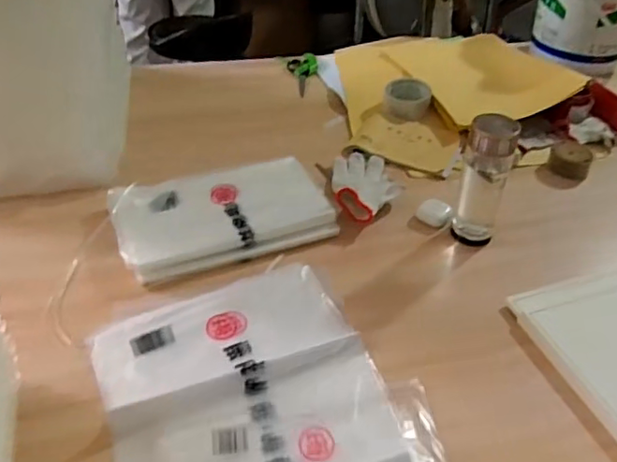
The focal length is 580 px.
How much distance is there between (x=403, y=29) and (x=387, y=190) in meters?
0.743

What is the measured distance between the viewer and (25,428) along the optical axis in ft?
2.016

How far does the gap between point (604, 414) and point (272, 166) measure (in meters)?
0.581

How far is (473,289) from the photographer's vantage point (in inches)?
30.51

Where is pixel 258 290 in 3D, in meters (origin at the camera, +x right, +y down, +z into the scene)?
(-0.065, 0.078, 0.767)

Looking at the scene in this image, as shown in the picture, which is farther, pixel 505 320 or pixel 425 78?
pixel 425 78

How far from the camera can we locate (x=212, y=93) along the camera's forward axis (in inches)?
47.48

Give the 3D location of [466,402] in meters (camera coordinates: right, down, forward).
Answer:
(0.188, 0.204, 0.678)

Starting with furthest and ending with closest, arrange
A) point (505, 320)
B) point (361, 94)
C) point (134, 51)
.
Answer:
point (134, 51)
point (361, 94)
point (505, 320)

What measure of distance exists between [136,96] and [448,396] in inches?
32.61

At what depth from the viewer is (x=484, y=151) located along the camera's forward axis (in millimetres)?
752

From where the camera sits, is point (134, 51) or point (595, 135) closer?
point (595, 135)

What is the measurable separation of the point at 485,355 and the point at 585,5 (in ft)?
2.816

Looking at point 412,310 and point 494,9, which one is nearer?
point 412,310

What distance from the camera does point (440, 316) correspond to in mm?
750

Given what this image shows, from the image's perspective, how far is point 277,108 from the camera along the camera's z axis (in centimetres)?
116.7

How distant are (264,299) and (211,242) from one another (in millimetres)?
117

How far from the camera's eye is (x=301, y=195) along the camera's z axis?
871 millimetres

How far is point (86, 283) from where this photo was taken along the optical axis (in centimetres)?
76.9

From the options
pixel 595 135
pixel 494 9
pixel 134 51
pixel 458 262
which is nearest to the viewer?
pixel 458 262

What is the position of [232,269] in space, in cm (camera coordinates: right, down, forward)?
(-10.3, 5.3, 80.2)

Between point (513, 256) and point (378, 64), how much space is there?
1.987 feet

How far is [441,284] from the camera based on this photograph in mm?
792
